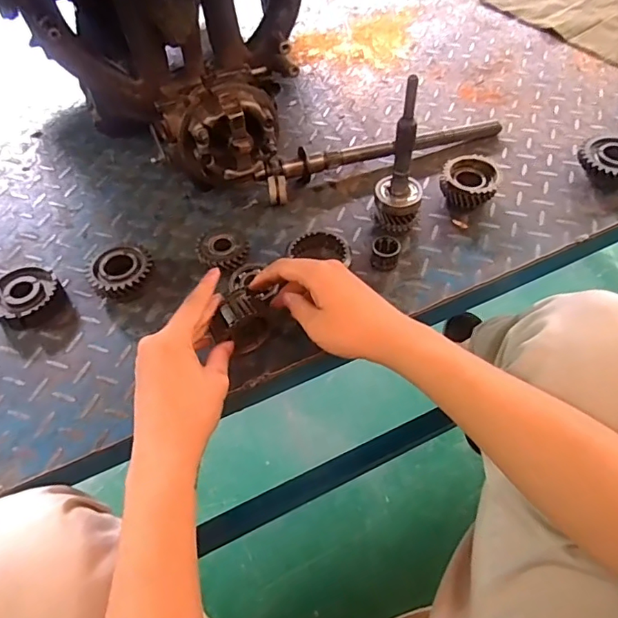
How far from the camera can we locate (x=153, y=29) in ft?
1.86

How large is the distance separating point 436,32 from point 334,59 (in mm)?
178

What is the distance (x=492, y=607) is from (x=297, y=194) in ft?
1.53

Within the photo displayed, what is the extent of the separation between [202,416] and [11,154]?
1.740ft

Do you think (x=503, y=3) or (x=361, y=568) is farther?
(x=361, y=568)

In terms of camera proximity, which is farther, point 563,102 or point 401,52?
point 401,52

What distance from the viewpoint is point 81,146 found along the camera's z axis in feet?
2.27

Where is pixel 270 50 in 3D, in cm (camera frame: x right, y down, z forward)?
(-4.7, -31.5, 62.0)

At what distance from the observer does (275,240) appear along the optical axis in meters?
0.58

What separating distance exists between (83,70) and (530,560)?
0.64m

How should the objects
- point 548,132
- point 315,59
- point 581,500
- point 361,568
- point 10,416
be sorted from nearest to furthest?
1. point 581,500
2. point 10,416
3. point 548,132
4. point 315,59
5. point 361,568

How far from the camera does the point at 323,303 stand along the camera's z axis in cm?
42.3

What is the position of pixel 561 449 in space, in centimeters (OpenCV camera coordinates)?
(17.2, 9.6, 34.8)

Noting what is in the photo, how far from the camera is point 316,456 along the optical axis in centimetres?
111.2

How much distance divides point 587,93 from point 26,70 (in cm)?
84.0

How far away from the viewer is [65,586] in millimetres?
345

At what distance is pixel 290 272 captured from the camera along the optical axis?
0.44 meters

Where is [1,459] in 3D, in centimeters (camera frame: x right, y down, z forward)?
(-26.1, 12.8, 43.4)

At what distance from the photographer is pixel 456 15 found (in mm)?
855

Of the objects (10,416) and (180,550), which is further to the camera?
(10,416)

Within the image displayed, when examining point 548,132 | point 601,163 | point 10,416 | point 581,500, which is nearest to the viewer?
point 581,500

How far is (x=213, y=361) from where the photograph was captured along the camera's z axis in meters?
0.42

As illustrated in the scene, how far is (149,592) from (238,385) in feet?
0.62
